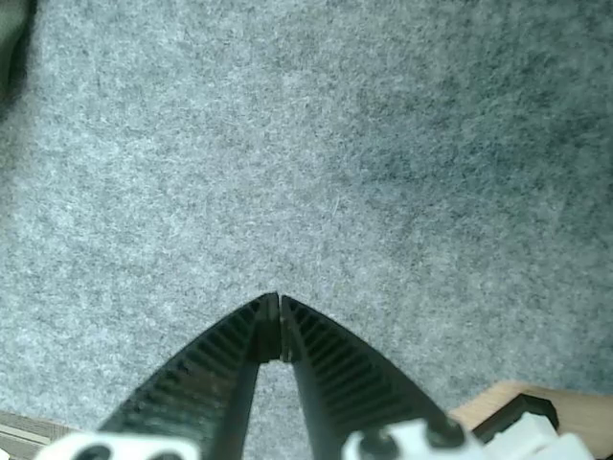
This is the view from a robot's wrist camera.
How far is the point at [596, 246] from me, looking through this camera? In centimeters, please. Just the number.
16.7
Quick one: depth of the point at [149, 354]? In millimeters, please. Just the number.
209
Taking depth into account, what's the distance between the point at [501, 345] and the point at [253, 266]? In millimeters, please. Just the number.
110
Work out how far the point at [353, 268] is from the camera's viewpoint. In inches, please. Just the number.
7.2
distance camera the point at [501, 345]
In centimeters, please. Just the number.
18.1
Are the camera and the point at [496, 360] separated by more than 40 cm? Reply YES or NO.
NO.
